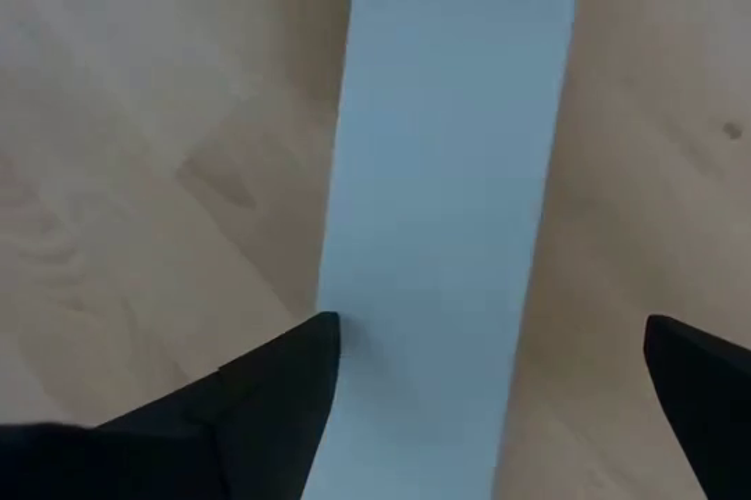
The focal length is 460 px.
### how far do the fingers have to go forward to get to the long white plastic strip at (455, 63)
About 1.6 centimeters, forward only.

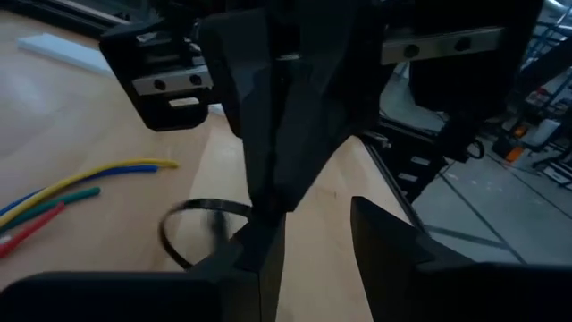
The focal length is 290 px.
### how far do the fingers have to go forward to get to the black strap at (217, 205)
About 11.9 centimeters, forward only.

